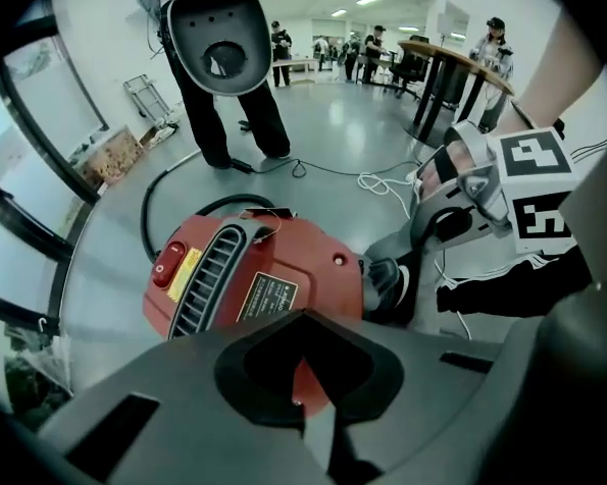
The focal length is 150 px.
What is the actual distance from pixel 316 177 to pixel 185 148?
1.38m

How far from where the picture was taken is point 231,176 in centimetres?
84.3

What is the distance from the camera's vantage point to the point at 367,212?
2.219 ft

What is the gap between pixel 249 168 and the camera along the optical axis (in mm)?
837

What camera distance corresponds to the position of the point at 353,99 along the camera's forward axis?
145.7 cm

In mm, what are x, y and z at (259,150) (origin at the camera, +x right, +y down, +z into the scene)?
(-308, -647, 958)

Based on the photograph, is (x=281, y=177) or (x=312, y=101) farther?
(x=312, y=101)

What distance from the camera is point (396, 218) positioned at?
0.65 metres

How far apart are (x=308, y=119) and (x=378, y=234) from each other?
1225 millimetres

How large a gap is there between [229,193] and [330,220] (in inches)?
22.50

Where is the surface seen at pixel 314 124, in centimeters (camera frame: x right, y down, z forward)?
(9.6, -98.6, 109.3)

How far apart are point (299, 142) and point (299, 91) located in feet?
5.67

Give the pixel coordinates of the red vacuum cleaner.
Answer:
[274, 282]

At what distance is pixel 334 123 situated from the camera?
1.10m

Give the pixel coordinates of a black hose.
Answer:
[146, 212]

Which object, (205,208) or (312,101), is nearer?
(205,208)

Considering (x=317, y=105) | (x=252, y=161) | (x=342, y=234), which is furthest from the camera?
(x=317, y=105)

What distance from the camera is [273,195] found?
29.62 inches

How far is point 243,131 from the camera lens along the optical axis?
3.699 ft
